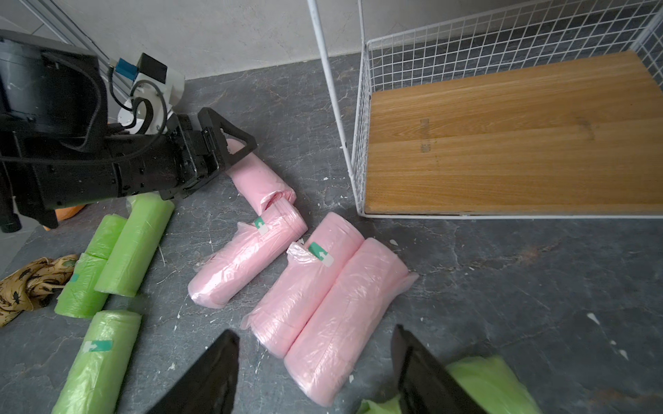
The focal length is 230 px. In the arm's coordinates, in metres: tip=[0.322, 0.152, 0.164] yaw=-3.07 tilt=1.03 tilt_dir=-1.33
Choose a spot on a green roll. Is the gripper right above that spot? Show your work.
Green roll: pixel (90, 391)
Where the gripper would land: (358, 348)
Gap right in the picture ≈ -0.285 m
Gap up in the picture ≈ -0.038 m
Picture right, in the arm's axes = (cos(yaw), sin(yaw)) = (cos(-3.07), sin(-3.07)) = (-0.997, -0.072)
Picture up, in the arm's axes = (-sin(yaw), cos(yaw)) = (0.072, -0.997)
Move = gap right * picture right + gap up * picture up = -0.285 * (-0.997, -0.072) + (-0.038) * (0.072, -0.997) = (0.281, 0.058) m
New position = tip + move = (0.322, 0.152) + (0.281, 0.058) = (0.603, 0.210) m
Length of the move = sqrt(0.281^2 + 0.058^2) = 0.287 m
Lined up (within 0.02 m)? 0.287 >= 0.02, so no
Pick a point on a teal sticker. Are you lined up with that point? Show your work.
Teal sticker: pixel (318, 252)
Where the gripper would land: (358, 348)
Gap right in the picture ≈ -0.033 m
Gap up in the picture ≈ 0.077 m
Picture right, in the arm's axes = (cos(yaw), sin(yaw)) = (cos(-3.07), sin(-3.07)) = (-0.997, -0.072)
Picture up, in the arm's axes = (-sin(yaw), cos(yaw)) = (0.072, -0.997)
Move = gap right * picture right + gap up * picture up = -0.033 * (-0.997, -0.072) + 0.077 * (0.072, -0.997) = (0.038, -0.074) m
New position = tip + move = (0.322, 0.152) + (0.038, -0.074) = (0.360, 0.078) m
Length of the move = sqrt(0.038^2 + (-0.074)^2) = 0.083 m
Lined up (within 0.02 m)? 0.083 >= 0.02, so no
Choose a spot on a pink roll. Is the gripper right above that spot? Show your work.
Pink roll: pixel (279, 316)
Where the gripper would land: (358, 348)
Gap right in the picture ≈ -0.069 m
Gap up in the picture ≈ 0.023 m
Picture right, in the arm's axes = (cos(yaw), sin(yaw)) = (cos(-3.07), sin(-3.07)) = (-0.997, -0.072)
Picture up, in the arm's axes = (-sin(yaw), cos(yaw)) = (0.072, -0.997)
Move = gap right * picture right + gap up * picture up = -0.069 * (-0.997, -0.072) + 0.023 * (0.072, -0.997) = (0.070, -0.018) m
New position = tip + move = (0.322, 0.152) + (0.070, -0.018) = (0.392, 0.134) m
Length of the move = sqrt(0.070^2 + (-0.018)^2) = 0.072 m
Lined up (within 0.02 m)? 0.072 >= 0.02, so no
